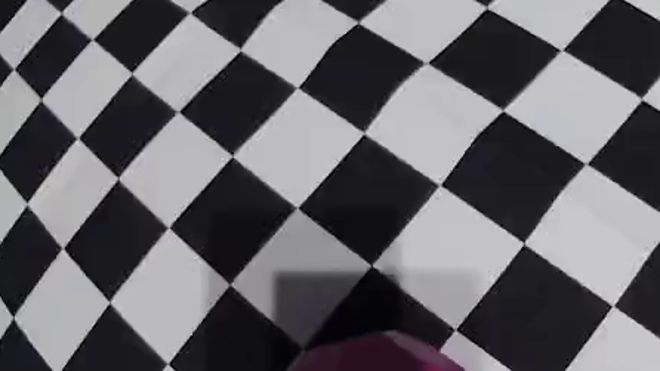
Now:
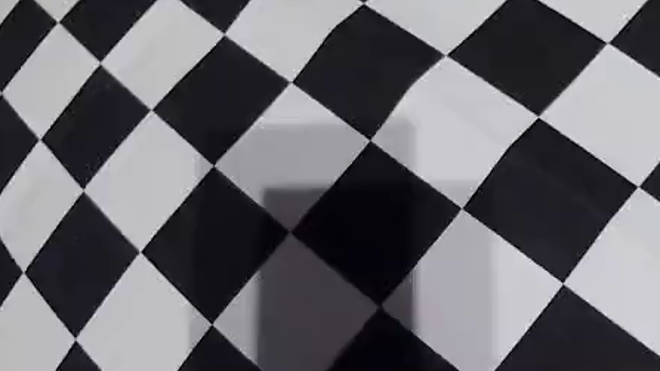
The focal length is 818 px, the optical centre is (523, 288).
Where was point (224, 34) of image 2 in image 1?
[240, 50]
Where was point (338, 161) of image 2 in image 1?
[337, 151]
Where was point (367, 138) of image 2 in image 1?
[362, 131]
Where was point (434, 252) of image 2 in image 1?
[417, 221]
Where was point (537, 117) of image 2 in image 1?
[502, 111]
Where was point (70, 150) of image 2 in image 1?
[105, 145]
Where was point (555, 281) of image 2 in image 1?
[517, 242]
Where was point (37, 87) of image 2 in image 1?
[74, 95]
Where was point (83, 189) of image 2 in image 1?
[118, 178]
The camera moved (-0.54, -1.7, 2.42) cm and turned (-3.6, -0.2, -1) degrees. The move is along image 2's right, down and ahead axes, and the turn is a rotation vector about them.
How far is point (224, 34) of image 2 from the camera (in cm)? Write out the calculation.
Same point in image 1: (240, 50)
Lens distortion: too large to triangulate
Depth by eye ≈ 14.0 cm
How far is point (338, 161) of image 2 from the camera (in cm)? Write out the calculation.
Same point in image 1: (337, 151)
Lens distortion: too large to triangulate
Depth by eye ≈ 13.2 cm
